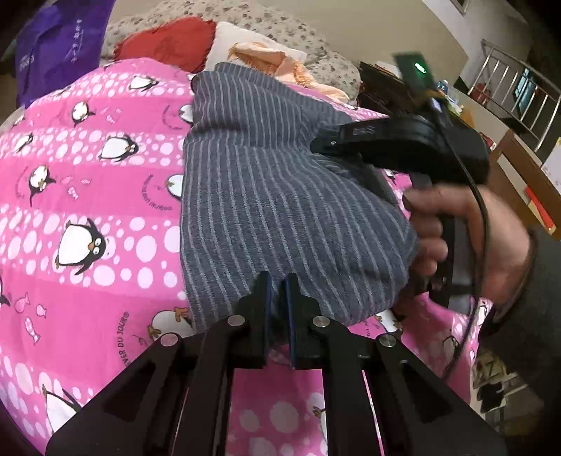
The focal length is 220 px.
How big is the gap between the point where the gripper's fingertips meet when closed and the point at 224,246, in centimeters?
4.0

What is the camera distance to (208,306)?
0.374 ft

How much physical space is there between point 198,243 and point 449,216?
6.92 inches

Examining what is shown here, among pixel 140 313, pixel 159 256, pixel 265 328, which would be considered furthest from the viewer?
pixel 159 256

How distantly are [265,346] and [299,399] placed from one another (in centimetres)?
8.1

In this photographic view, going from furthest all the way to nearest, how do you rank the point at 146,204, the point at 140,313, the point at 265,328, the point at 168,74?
the point at 168,74, the point at 146,204, the point at 140,313, the point at 265,328

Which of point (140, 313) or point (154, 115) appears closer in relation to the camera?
point (140, 313)

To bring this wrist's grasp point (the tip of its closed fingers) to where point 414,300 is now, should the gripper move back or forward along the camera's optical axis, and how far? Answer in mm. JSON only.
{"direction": "forward", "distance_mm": 84}

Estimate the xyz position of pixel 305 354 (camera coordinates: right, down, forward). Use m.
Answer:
(0.010, 0.044, 0.067)

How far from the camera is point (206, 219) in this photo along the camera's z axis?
0.470 ft

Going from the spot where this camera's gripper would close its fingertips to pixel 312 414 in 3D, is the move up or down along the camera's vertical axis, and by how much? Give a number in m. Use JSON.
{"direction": "down", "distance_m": 0.087}

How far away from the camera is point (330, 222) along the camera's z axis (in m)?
0.129

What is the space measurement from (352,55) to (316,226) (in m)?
1.479

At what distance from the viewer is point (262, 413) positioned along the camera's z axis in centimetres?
9.6

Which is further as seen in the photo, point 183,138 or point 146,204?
point 183,138

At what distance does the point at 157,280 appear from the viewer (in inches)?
4.97

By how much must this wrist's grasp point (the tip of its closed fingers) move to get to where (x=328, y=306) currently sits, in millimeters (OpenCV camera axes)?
(31, 11, -10)

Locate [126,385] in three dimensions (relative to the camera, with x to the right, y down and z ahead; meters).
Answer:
(-0.048, 0.049, 0.042)

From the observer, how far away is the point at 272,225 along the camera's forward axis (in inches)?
5.25

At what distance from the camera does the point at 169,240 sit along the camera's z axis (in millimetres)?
146

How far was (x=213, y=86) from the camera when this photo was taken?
0.582 ft

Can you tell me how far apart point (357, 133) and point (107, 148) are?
0.256 meters

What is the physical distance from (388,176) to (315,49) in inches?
32.53

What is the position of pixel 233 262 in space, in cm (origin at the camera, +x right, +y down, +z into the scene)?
(-2.6, 1.9, 12.7)

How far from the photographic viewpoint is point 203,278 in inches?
4.84

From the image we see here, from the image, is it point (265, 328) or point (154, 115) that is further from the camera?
point (154, 115)
